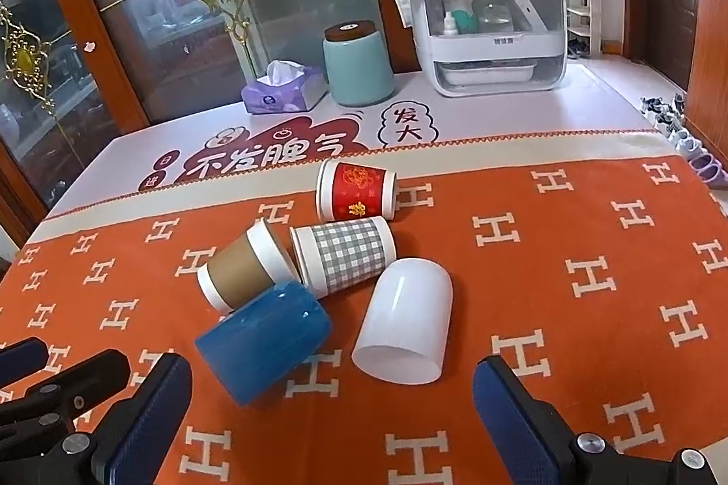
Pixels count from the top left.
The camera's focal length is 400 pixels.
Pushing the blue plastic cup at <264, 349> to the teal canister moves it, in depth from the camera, farther
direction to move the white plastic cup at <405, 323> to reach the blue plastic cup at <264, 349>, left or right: left
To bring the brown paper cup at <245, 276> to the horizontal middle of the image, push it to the right.
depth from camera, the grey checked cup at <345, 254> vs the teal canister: closer
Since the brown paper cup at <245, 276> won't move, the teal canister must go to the left in the image to meet it.
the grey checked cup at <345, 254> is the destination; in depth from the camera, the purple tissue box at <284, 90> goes closer
